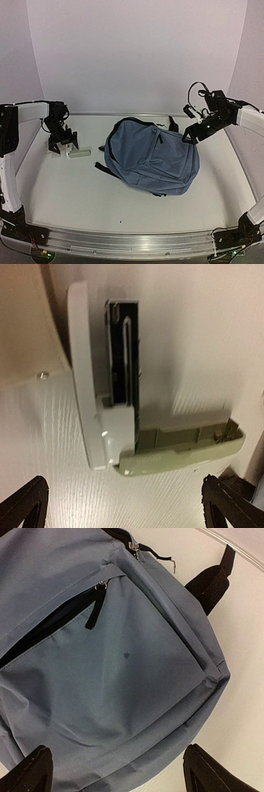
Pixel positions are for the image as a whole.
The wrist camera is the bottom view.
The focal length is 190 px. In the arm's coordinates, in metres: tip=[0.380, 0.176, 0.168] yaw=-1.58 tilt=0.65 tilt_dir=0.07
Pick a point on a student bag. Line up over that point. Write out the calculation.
Student bag: pixel (95, 665)
Spot straight below the gripper: (127, 726)
Gap right in the picture ≈ -0.032 m
Gap up in the picture ≈ 0.065 m
Picture right, in the arm's axes = (cos(yaw), sin(yaw)) = (cos(-1.58), sin(-1.58)) = (-0.009, -1.000)
Picture up, in the arm's axes = (-sin(yaw), cos(yaw)) = (1.000, -0.009)
Move = gap right * picture right + gap up * picture up = -0.032 * (-0.009, -1.000) + 0.065 * (1.000, -0.009) = (0.065, 0.031) m
Target = tip + move = (0.380, 0.176) + (0.065, 0.031) = (0.445, 0.207) m
Distance to move = sqrt(0.065^2 + 0.031^2) = 0.072 m
Lined up already (within 0.02 m)? 0.072 >= 0.02, so no
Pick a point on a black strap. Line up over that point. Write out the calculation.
Black strap: pixel (211, 580)
Spot straight below the gripper: (127, 726)
Gap right in the picture ≈ 0.133 m
Gap up in the picture ≈ 0.200 m
Picture right, in the arm's axes = (cos(yaw), sin(yaw)) = (cos(-1.58), sin(-1.58)) = (-0.009, -1.000)
Picture up, in the arm's axes = (-sin(yaw), cos(yaw)) = (1.000, -0.009)
Move = gap right * picture right + gap up * picture up = 0.133 * (-0.009, -1.000) + 0.200 * (1.000, -0.009) = (0.199, -0.135) m
Target = tip + move = (0.380, 0.176) + (0.199, -0.135) = (0.579, 0.041) m
Distance to move = sqrt(0.199^2 + (-0.135)^2) = 0.240 m
Lined up already (within 0.02 m)? 0.240 >= 0.02, so no
